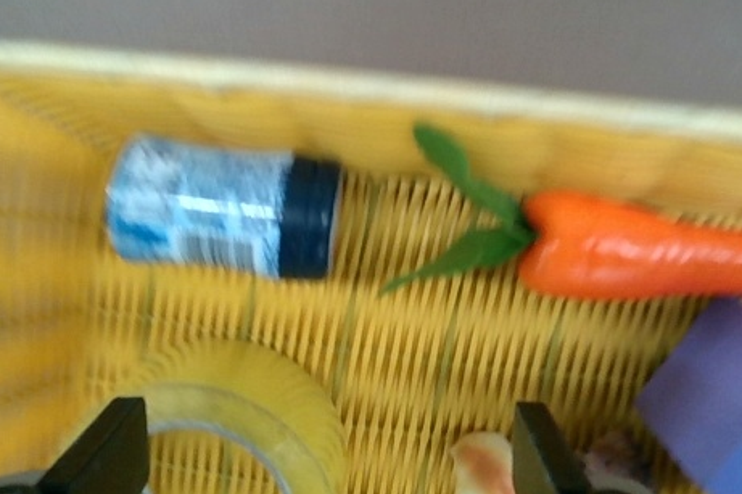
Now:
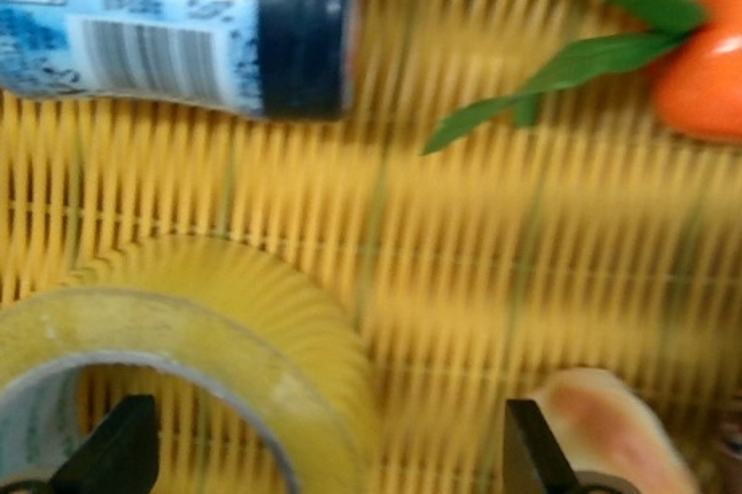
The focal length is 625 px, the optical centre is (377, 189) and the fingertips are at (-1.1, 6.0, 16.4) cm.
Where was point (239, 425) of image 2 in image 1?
[250, 465]
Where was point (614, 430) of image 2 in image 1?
[495, 474]
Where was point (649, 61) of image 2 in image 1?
[514, 251]
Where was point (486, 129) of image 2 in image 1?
[419, 281]
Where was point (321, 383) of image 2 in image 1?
[308, 439]
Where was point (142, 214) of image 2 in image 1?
[192, 321]
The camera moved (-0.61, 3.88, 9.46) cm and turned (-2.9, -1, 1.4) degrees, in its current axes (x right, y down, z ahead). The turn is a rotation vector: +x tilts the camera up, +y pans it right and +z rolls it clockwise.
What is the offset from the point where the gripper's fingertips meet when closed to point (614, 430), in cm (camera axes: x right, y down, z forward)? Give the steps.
Same point in image 1: (495, 474)
Lens distortion: small
Corrected for the turn = (495, 474) rotated by (2.9, 1, -1.4) degrees = (510, 435)
Parallax in x = 510 − 614 = -104 px
Pixels from centre = 510 − 377 = 133 px
Depth = (focal length × move right − pixels from centre × move ahead) / parallax = (625 × (-0.61) − 133 × 9.46) / (-104) = (-381.25 − 1258.18) / (-104) = -1639.43 / (-104) = 15.8 cm
Right of the camera = (x − centre x) × depth / focal length = (614 − 377) × 15.8 / 625 = 6.0 cm
Down from the camera = (y − centre y) × depth / focal length = (430 − 189) × 15.8 / 625 = 6.1 cm
From the fingertips = (right, down, depth) − fingertips = (6.0, 6.1, 15.8) − (-1.1, 6.0, 16.4) = (7.1, 0.1, -0.6) cm
Between the fingers? no
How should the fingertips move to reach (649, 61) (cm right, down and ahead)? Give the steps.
Same point in image 1: (514, 251)
Lens distortion: small
Corrected for the turn = (514, 251) rotated by (2.9, 1, -1.4) degrees = (526, 216)
Parallax in y = 216 − 61 = 155 px
Pixels from centre = 216 − 189 = 27 px
Depth = (focal length × move down − pixels from centre × move ahead) / parallax = (625 × 3.88 − 27 × 9.46) / 155 = (2425 − 255.42) / 155 = 2169.58 / 155 = 14.0 cm
Right of the camera = (x − centre x) × depth / focal length = (649 − 377) × 14.0 / 625 = 6.1 cm
Down from the camera = (y − centre y) × depth / focal length = (61 − 189) × 14.0 / 625 = -2.9 cm
From the fingertips = (right, down, depth) − fingertips = (6.1, -2.9, 14.0) − (-1.1, 6.0, 16.4) = (7.2, -8.9, -2.4) cm
Between the fingers? no
